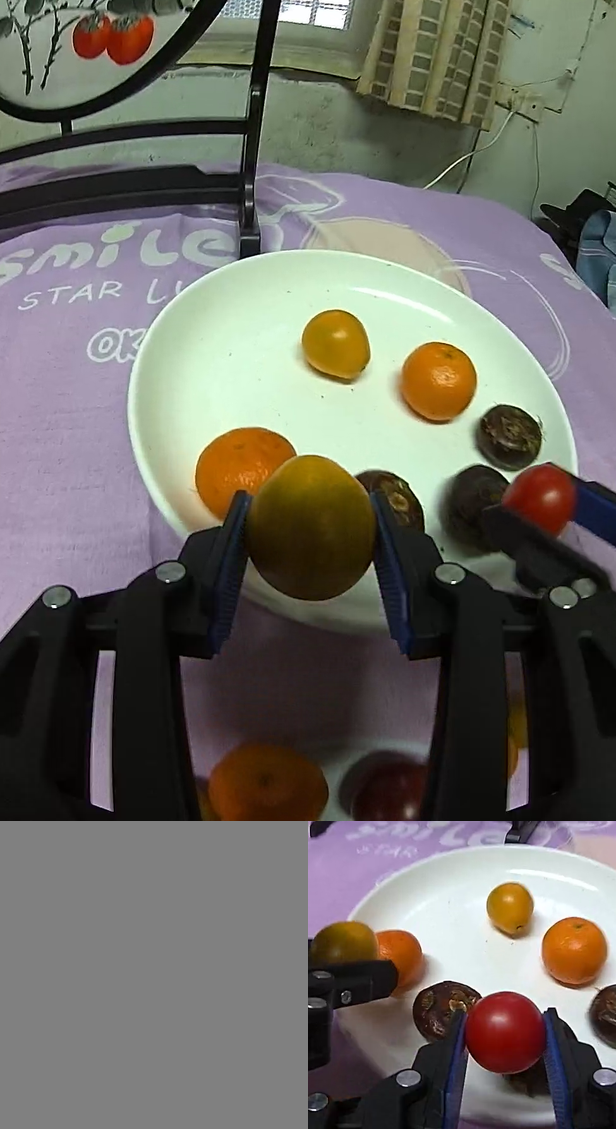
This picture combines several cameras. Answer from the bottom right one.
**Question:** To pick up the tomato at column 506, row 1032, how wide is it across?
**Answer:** About 27 mm.

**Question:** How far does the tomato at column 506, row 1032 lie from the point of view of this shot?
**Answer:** About 98 mm.

